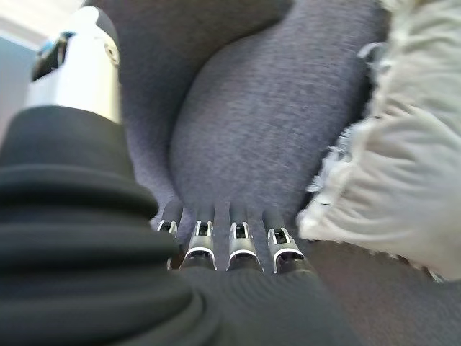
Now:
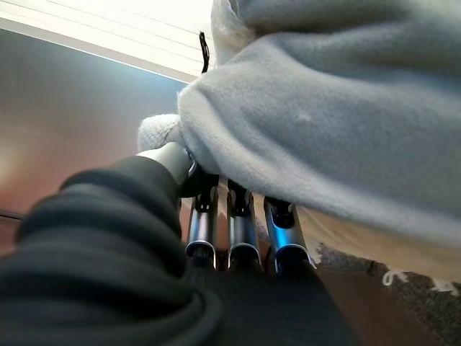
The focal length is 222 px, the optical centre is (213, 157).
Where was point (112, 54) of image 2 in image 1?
out of view
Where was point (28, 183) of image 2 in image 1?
out of view
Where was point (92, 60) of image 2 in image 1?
out of view
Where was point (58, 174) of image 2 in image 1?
out of view
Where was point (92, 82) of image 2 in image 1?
out of view
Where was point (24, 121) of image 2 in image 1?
out of view
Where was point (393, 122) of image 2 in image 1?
out of view
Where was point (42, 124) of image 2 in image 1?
out of view
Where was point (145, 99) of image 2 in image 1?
out of view
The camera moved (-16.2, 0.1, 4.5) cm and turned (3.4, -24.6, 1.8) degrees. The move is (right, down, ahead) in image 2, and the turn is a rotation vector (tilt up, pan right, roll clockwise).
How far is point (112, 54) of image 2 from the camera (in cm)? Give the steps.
Same point in image 1: out of view, so can't triangulate
Depth ≈ 87.7 cm
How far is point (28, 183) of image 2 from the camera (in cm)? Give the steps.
Same point in image 1: out of view, so can't triangulate
Depth ≈ 100.6 cm
